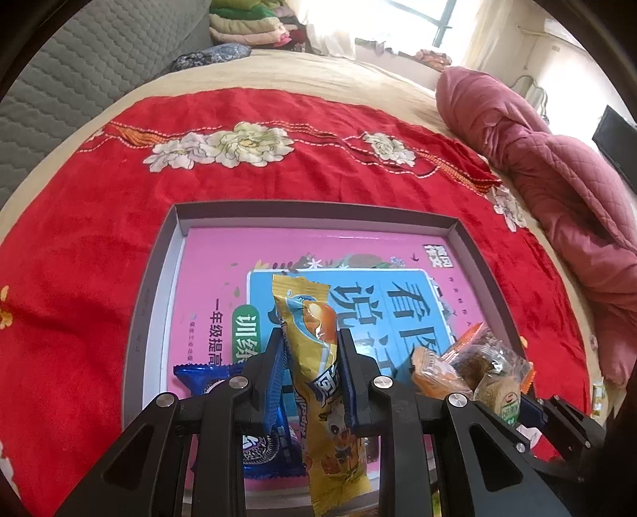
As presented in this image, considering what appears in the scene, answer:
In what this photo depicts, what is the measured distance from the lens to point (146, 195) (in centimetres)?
21.0

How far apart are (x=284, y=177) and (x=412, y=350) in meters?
0.219

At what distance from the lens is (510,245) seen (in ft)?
0.958

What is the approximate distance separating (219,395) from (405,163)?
0.385m

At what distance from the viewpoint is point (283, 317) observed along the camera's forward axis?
11.0cm

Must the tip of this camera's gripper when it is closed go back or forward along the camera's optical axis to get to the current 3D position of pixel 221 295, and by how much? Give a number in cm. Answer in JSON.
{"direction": "forward", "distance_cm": 4.4}

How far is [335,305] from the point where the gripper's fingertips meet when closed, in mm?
60

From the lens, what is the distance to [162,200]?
211 mm

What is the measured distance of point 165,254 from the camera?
0.551 feet

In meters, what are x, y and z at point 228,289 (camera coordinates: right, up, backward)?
(-0.065, -0.013, -0.178)

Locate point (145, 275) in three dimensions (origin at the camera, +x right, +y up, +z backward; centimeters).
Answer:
(-11.5, -0.2, -13.9)

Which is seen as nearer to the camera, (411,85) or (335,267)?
(335,267)

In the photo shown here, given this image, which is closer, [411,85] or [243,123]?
[243,123]

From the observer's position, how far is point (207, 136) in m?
0.292

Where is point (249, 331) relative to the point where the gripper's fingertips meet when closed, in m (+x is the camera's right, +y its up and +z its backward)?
(-0.044, -0.006, -0.032)

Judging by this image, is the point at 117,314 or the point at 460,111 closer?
the point at 117,314

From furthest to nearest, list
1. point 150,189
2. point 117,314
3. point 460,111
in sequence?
point 460,111 → point 150,189 → point 117,314

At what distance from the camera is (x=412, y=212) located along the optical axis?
0.763 ft

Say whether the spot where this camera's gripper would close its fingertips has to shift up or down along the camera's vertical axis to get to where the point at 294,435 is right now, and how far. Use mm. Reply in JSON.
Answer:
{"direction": "down", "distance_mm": 52}

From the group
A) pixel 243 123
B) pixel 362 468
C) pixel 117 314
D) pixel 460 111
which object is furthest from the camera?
pixel 460 111

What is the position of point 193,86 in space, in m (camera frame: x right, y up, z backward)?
(-0.315, 0.488, -0.446)

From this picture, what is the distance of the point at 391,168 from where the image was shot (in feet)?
1.047

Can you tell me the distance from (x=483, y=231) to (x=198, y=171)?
374 mm

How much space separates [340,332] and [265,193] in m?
0.183

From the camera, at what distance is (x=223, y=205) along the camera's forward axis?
0.194 meters

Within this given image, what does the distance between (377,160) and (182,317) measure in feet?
1.032

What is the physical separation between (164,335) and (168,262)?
0.058 m
